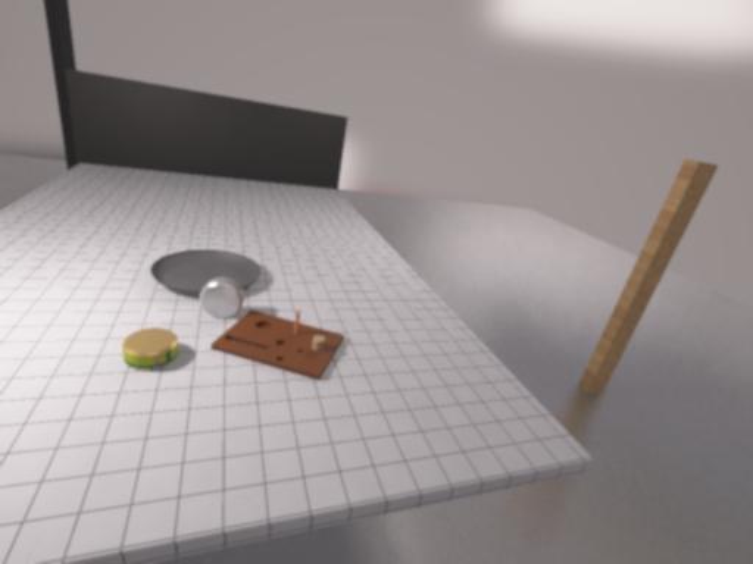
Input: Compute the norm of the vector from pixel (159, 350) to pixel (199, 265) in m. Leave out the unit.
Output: 0.430
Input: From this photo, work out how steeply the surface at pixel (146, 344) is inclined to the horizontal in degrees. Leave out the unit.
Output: 0
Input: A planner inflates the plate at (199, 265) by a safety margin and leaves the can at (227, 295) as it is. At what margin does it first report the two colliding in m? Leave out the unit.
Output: 0.032
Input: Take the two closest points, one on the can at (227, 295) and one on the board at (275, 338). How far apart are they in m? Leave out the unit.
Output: 0.014
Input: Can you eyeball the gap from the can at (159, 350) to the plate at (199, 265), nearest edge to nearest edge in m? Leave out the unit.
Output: 0.164
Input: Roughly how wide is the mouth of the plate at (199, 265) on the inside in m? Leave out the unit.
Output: 0.248
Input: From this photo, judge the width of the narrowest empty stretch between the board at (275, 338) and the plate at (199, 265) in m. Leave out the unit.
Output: 0.079
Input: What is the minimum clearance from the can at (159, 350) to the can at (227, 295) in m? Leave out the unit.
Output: 0.108
